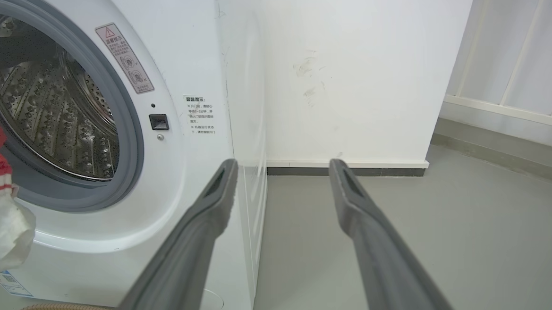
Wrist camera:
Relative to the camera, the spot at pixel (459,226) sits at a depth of 742 mm.
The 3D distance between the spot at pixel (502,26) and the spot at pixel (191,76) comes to 1491 mm.
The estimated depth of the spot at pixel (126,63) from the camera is 278 mm.
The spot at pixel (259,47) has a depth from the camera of 597 mm.
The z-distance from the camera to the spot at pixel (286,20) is 761 mm.
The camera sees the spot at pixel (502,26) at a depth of 1029 mm.
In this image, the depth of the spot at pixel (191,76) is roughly 264 mm.
